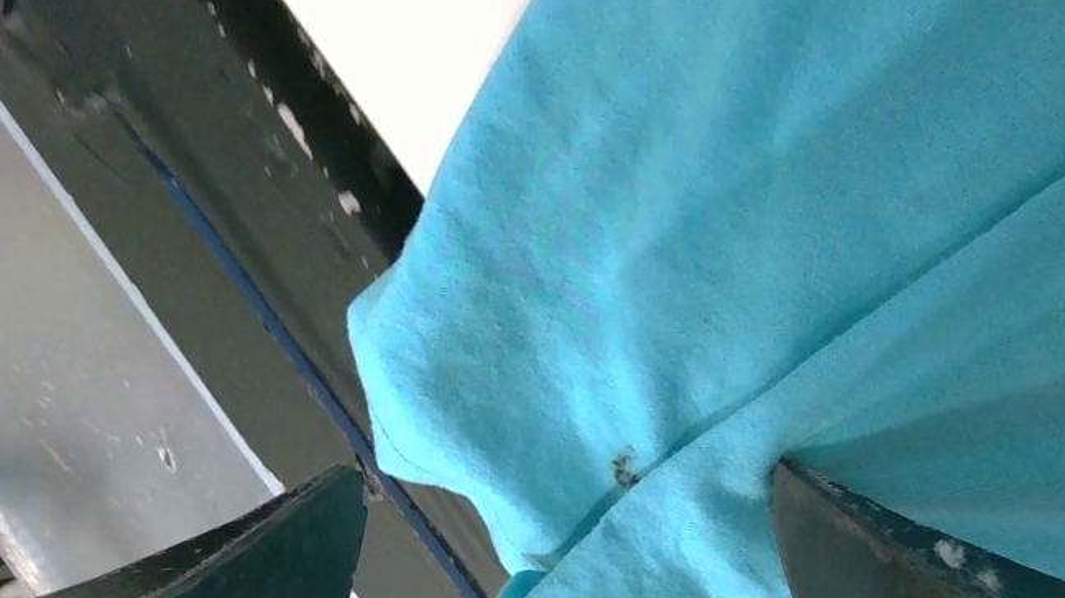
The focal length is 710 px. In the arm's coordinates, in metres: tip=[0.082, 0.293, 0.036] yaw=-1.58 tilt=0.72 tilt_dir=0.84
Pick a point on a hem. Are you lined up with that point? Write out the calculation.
Hem: at (658, 488)
Going straight down, the gripper lands at: (608, 441)
Error right in the image ≈ 0.014 m
Error up in the image ≈ -0.006 m
Image right, in the arm's axes = (cos(yaw), sin(yaw)) = (cos(-1.58), sin(-1.58)) = (-0.009, -1.000)
Image up, in the arm's axes = (-sin(yaw), cos(yaw)) = (1.000, -0.009)
Move = error right × image right + error up × image up = 0.014 × (-0.009, -1.000) + (-0.006) × (1.000, -0.009) = (-0.006, -0.014) m
New position = tip + move = (0.082, 0.293) + (-0.006, -0.014) = (0.076, 0.279) m
Distance to move = √((-0.006)² + (-0.014)²) = 0.015 m
Lined up (within 0.02 m)? 0.015 < 0.02, so yes
